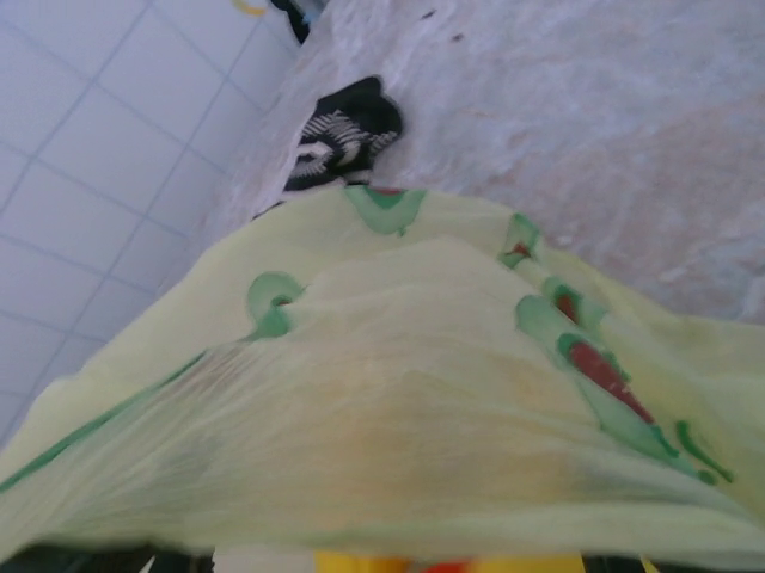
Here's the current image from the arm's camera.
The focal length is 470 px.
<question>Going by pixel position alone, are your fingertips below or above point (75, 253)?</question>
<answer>below</answer>
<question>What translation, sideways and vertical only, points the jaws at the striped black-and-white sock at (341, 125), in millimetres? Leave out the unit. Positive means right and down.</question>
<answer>-43, -26</answer>
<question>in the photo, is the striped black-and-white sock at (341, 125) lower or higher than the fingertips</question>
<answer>higher</answer>
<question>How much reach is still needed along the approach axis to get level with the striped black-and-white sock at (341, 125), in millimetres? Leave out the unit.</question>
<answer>320</answer>
